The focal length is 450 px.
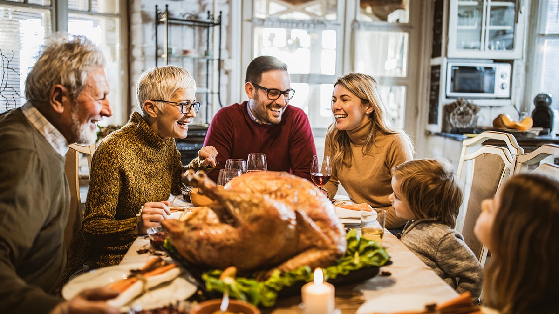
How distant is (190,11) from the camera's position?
4508 millimetres

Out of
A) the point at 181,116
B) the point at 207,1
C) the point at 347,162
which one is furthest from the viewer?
the point at 207,1

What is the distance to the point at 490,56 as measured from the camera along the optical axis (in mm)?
4648

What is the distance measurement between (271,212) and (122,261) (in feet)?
1.85

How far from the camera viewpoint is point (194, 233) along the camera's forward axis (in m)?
1.12

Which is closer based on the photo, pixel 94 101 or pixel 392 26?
pixel 94 101

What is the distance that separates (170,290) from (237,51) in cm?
396

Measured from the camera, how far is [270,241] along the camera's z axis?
108 centimetres

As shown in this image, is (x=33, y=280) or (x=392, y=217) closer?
(x=33, y=280)

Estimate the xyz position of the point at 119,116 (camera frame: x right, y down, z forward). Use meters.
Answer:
(-1.60, -0.41, 4.54)

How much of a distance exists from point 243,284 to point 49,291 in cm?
71

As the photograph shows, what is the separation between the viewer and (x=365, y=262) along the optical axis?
1195mm

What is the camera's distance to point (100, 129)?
3.91 meters

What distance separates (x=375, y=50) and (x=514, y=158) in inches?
125

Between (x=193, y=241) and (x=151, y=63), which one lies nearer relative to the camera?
(x=193, y=241)

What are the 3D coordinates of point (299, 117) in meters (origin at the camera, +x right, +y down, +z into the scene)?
(0.13, -0.26, 2.96)

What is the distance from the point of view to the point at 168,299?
108 centimetres

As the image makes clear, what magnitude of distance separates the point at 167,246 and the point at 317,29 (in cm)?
401

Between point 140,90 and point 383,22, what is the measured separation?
356cm

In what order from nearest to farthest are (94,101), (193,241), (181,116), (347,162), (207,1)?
(193,241) → (94,101) → (181,116) → (347,162) → (207,1)

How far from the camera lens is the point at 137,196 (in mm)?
1953

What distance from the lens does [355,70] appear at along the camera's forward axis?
4.99 m

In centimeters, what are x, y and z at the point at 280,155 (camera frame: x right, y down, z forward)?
(0, -1, 289)
